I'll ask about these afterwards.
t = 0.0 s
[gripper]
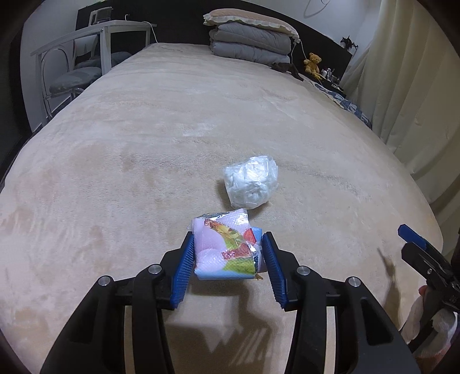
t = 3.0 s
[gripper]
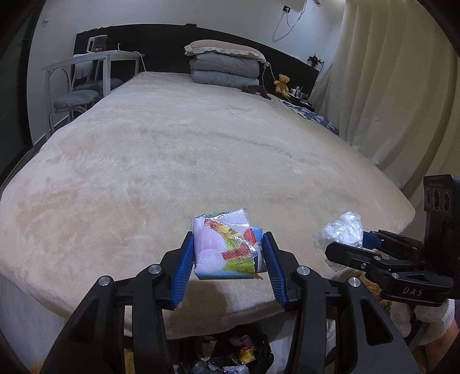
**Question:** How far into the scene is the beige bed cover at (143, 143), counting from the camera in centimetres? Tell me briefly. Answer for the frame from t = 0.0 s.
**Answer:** About 19.5 centimetres from the camera.

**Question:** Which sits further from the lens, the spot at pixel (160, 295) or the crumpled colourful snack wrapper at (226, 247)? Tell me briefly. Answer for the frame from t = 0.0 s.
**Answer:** Probably the crumpled colourful snack wrapper at (226, 247).

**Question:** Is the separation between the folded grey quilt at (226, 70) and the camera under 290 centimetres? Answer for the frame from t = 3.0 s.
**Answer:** yes

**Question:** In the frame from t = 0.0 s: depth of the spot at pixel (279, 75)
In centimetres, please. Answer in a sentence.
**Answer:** The spot at pixel (279, 75) sits about 84.6 centimetres away.

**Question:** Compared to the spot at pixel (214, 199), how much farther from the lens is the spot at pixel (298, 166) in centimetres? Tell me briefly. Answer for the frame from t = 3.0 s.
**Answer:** 15.5 centimetres more distance.

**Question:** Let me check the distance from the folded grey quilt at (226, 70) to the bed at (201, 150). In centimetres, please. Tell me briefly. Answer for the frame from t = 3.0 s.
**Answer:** approx 129.7 centimetres

